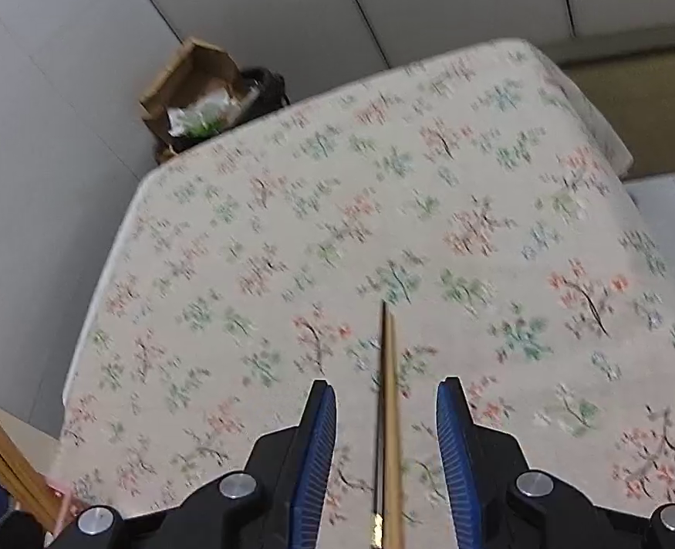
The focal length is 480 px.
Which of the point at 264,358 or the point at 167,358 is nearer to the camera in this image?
the point at 264,358

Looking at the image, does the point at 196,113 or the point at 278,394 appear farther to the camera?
the point at 196,113

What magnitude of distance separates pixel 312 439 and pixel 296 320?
0.969 feet

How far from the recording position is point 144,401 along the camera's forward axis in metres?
0.42

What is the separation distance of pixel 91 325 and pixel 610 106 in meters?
0.95

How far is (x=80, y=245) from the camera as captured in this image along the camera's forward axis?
691mm

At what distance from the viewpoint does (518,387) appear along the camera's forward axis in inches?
10.66

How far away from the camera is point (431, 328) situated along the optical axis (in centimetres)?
32.7

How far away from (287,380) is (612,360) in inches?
9.19

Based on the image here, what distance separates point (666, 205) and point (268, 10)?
83.2cm

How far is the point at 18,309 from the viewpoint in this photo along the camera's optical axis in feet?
1.88

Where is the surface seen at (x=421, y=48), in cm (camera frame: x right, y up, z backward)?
(16.6, 47.1, -90.1)

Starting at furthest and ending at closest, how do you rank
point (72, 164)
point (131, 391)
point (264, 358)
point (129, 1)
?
point (129, 1) → point (72, 164) → point (131, 391) → point (264, 358)

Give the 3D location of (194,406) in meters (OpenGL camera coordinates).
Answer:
(-0.125, -0.113, -0.389)

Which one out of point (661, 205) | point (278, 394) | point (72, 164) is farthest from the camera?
point (72, 164)

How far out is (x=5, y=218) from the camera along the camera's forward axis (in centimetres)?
56.8

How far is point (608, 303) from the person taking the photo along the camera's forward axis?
26.8cm

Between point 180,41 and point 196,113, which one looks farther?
point 180,41

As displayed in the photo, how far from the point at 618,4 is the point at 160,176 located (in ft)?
2.98

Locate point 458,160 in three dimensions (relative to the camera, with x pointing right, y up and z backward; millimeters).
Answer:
(106, 101, -406)

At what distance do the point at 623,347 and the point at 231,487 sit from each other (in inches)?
10.13

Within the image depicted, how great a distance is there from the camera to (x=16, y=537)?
0.13 metres

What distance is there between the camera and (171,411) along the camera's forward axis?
1.304 ft
